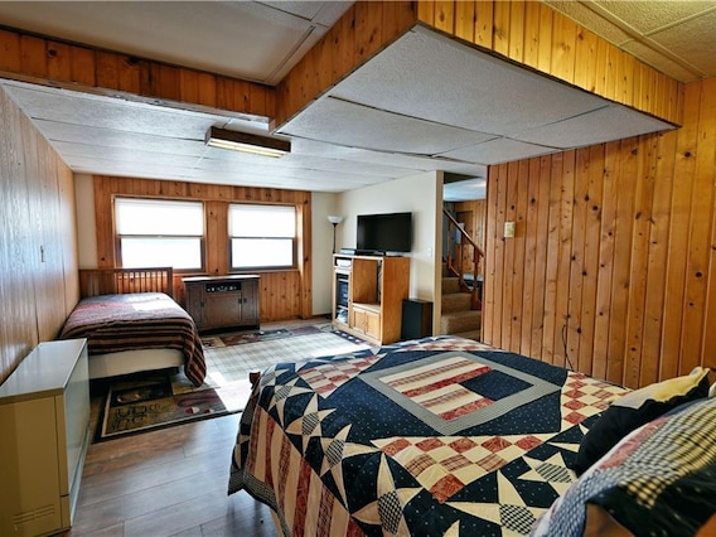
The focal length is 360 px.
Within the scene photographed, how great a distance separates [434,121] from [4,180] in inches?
102

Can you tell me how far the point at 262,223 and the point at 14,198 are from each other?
13.1ft

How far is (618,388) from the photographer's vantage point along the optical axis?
162 cm

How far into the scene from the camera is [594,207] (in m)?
2.83

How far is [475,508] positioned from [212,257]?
548cm

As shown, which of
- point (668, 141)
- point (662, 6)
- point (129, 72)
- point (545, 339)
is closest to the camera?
point (662, 6)

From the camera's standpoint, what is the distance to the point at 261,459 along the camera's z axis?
1.63 meters

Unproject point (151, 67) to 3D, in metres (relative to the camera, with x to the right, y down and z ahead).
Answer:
(-1.10, -1.08, 1.87)

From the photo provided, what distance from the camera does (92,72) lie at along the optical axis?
173 centimetres

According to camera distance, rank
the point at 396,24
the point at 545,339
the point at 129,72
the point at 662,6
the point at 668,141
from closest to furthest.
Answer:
the point at 396,24, the point at 662,6, the point at 129,72, the point at 668,141, the point at 545,339

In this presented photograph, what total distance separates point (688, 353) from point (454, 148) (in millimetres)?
2114

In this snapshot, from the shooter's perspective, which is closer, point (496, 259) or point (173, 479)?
point (173, 479)

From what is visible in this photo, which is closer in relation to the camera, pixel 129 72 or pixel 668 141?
pixel 129 72

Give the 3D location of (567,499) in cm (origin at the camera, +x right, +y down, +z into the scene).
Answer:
(35, 39, 61)

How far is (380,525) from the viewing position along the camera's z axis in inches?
37.2

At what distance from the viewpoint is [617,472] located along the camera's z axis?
0.57 m

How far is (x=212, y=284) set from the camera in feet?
17.2

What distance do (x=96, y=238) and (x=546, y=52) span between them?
5.51 metres

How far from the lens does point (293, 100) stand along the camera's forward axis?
6.65 ft

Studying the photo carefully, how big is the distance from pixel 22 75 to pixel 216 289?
12.7ft

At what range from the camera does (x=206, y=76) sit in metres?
2.01

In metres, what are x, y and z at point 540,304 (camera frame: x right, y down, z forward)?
(1.61, 0.32, 3.22)

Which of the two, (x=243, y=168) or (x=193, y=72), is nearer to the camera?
(x=193, y=72)
